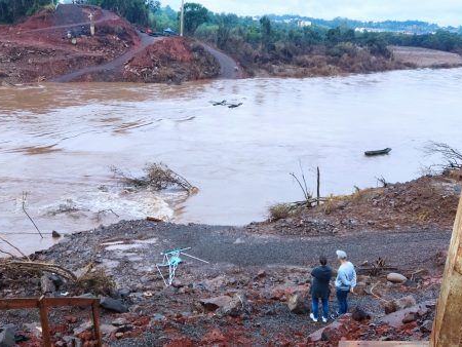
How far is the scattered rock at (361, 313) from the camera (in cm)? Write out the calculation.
Edge pixels: (351, 315), (370, 315)
Actual span ≈ 23.4 cm
Span in pixels = 370 − 351 = 19 px
Focal length ≈ 520 px
Depth = focal length × actual span ÷ span in pixels = 520 × 23.4 ÷ 19 = 640.4 cm
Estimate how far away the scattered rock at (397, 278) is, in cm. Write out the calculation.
Edge pixels: (386, 276), (407, 279)
Actual span ≈ 36.3 cm
Span in pixels = √((407 − 386)² + (279 − 276)²) = 21 px
Depth = focal length × actual span ÷ span in pixels = 520 × 36.3 ÷ 21 = 898.9 cm
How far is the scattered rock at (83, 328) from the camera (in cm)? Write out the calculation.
Edge pixels: (73, 331), (93, 324)
Actual span ≈ 25.3 cm
Span in pixels = √((93 − 73)² + (331 − 324)²) = 21 px
Depth = focal length × actual span ÷ span in pixels = 520 × 25.3 ÷ 21 = 626.5 cm
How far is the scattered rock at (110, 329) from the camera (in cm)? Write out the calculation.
Edge pixels: (99, 327), (118, 329)
Actual span ≈ 22.3 cm
Span in pixels = √((118 − 99)² + (329 − 327)²) = 19 px
Depth = focal length × actual span ÷ span in pixels = 520 × 22.3 ÷ 19 = 610.3 cm
